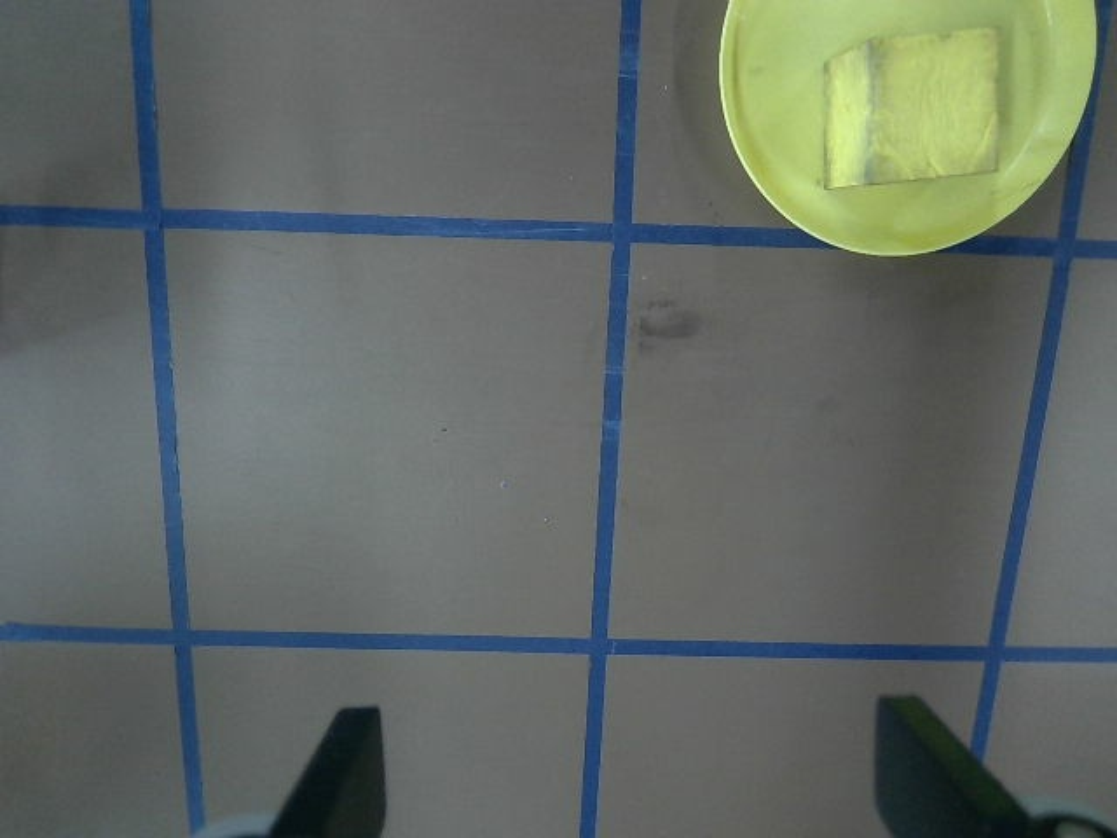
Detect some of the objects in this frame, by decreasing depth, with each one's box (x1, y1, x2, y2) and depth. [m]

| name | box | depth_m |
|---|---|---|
| yellow plate | [719, 0, 1096, 255] | 0.402 |
| yellow sponge | [824, 28, 998, 189] | 0.354 |

